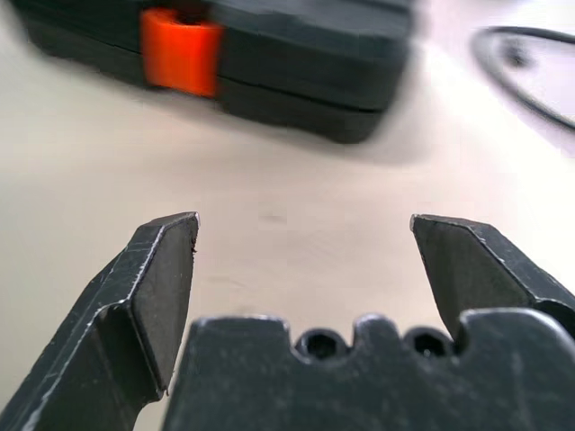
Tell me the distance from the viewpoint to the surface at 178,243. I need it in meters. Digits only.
0.085
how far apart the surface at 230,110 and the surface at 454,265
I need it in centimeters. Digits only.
14.4
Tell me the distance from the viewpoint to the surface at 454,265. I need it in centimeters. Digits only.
8.3
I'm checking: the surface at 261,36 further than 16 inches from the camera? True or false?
false
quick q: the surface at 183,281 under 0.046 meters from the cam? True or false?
false
